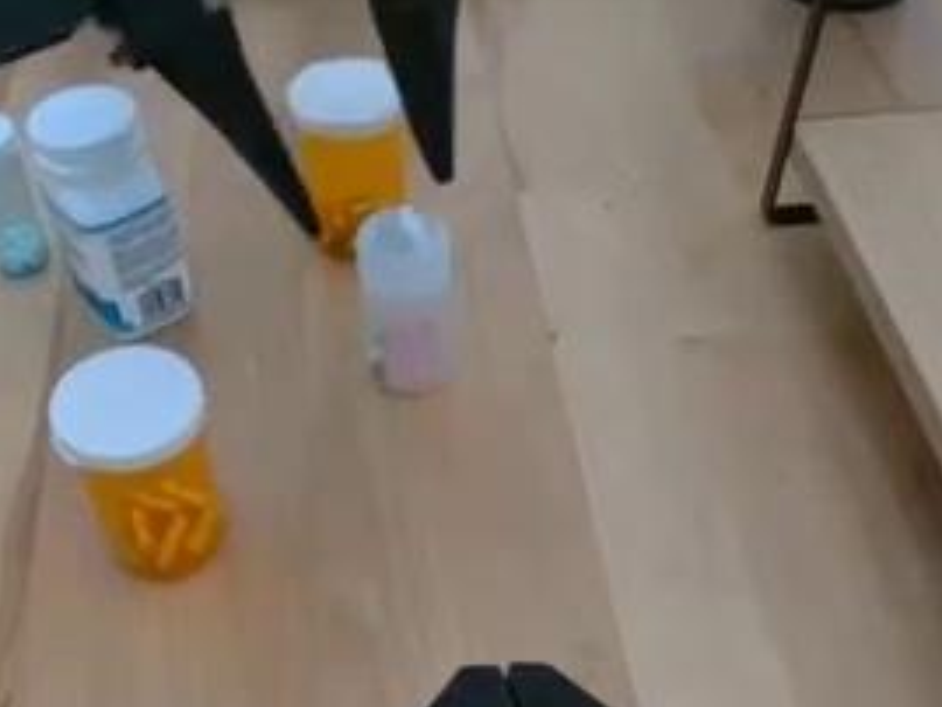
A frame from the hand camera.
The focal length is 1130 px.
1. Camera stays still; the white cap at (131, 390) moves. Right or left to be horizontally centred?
Right.
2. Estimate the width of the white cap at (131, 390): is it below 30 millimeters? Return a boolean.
False
